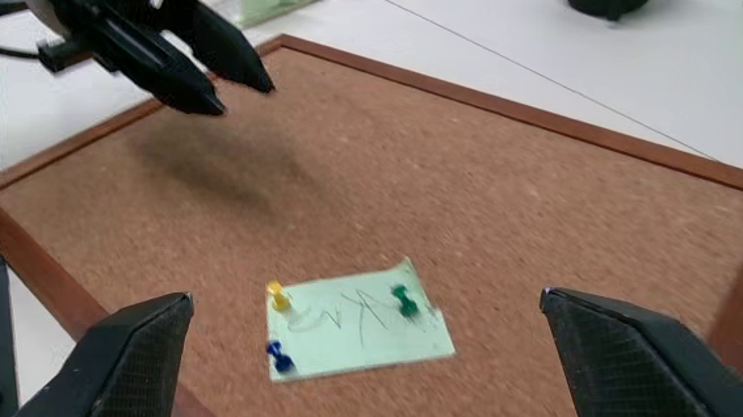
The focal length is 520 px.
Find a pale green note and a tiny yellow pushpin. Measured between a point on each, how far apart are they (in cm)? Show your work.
Pale green note: pixel (344, 325), depth ≈ 22.4 cm
Tiny yellow pushpin: pixel (280, 300), depth ≈ 23.2 cm
Offset in the image plane ≈ 3.0 cm
Depth offset = 23.2 − 22.4 = 0.8 cm
Straight-line distance = √(offset in the image plane² + depth offset²) = √(3.0² + 0.8²) = 3.1 cm
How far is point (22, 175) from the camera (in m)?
0.339
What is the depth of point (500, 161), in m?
0.297
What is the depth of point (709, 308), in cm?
21.3
